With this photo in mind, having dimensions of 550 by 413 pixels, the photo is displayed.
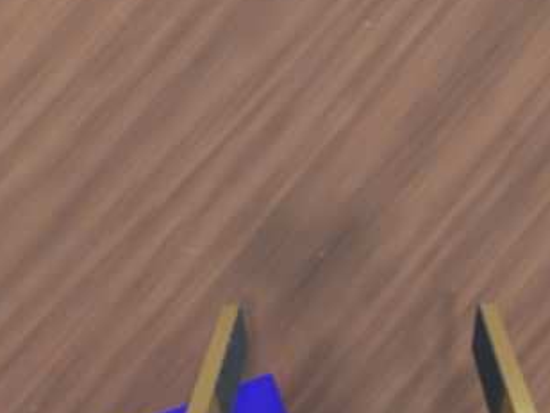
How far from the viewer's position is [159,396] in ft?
0.585

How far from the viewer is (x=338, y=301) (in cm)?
17.4

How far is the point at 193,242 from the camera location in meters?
0.170

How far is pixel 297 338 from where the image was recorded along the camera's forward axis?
0.176 m

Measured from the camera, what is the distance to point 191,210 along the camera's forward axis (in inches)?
6.60

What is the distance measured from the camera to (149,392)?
7.01 inches

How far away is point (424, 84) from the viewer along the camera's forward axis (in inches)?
6.34
